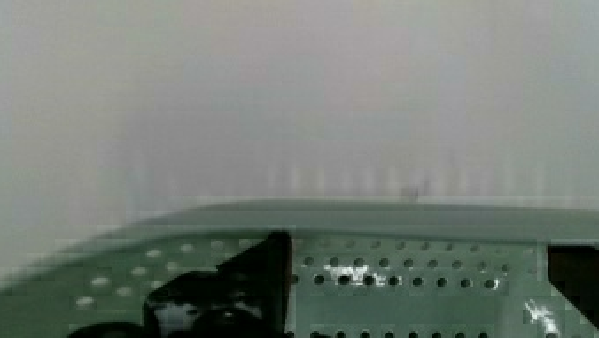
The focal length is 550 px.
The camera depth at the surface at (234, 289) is 11.8 cm.
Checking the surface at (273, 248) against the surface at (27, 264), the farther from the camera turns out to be the surface at (27, 264).
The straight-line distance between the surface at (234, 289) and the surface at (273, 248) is 2.4 cm.
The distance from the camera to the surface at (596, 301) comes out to 14.5 cm.
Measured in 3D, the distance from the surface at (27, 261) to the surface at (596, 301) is 18.0 cm.
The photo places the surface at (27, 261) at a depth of 19.4 cm.
